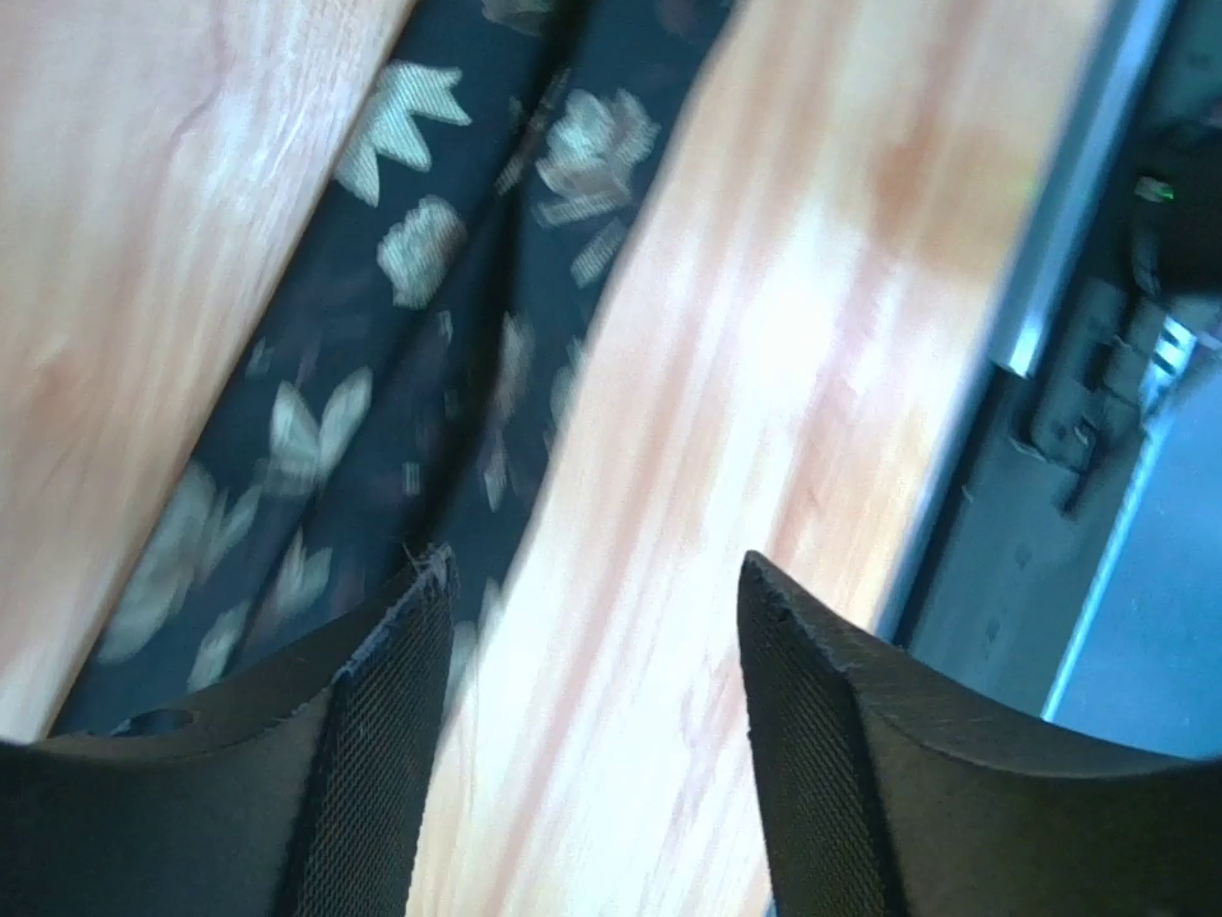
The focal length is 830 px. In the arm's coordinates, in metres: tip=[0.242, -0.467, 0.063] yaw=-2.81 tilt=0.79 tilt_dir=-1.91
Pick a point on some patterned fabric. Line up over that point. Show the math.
Patterned fabric: at (369, 456)
Where the gripper would land: (482, 497)
Error right in the image ~ -0.024 m
Error up in the image ~ 0.013 m
Image right, in the arm's axes = (cos(yaw), sin(yaw)) = (cos(-2.81), sin(-2.81)) = (-0.946, -0.326)
Image up, in the arm's axes = (-sin(yaw), cos(yaw)) = (0.326, -0.946)
Move = error right * image right + error up * image up = -0.024 * (-0.946, -0.326) + 0.013 * (0.326, -0.946) = (0.027, -0.004) m
Target = tip + move = (0.242, -0.467) + (0.027, -0.004) = (0.269, -0.471) m
Distance to move = sqrt(0.027**2 + (-0.004)**2) = 0.027 m
Lined up already (within 0.02 m)? 0.027 >= 0.02, so no
